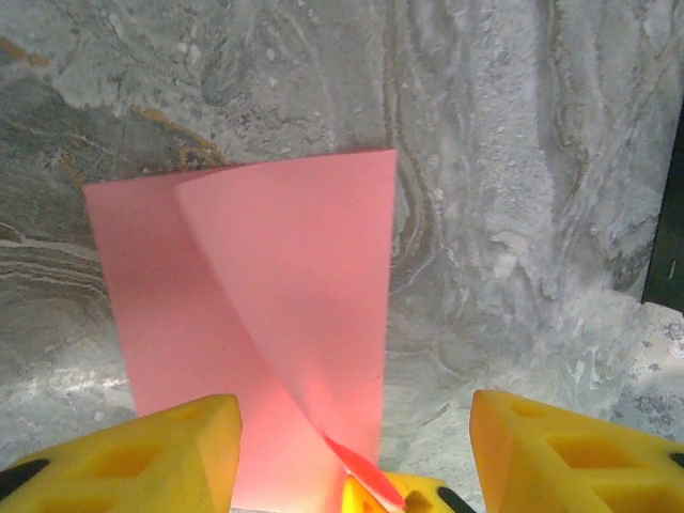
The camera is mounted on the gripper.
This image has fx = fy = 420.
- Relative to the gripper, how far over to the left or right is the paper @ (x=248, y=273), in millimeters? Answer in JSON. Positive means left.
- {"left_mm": 32}
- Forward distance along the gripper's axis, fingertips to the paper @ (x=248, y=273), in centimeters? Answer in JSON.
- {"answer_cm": 4.5}
